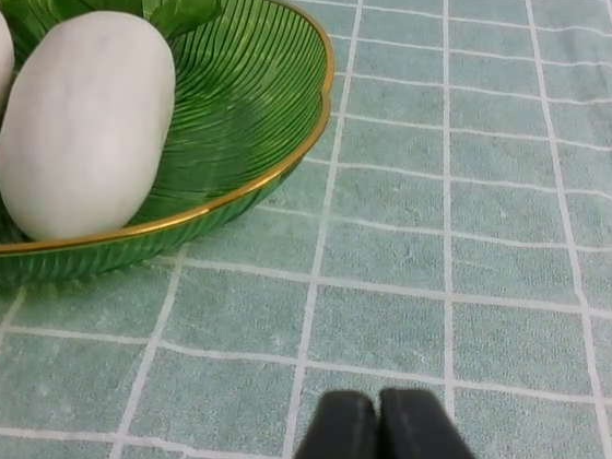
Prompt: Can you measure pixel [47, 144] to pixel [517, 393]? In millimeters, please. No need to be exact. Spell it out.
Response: one hundred seventy-four millimetres

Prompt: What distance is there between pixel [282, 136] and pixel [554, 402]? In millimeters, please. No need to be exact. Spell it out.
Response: one hundred forty-nine millimetres

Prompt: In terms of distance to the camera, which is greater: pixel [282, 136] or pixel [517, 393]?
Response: pixel [282, 136]

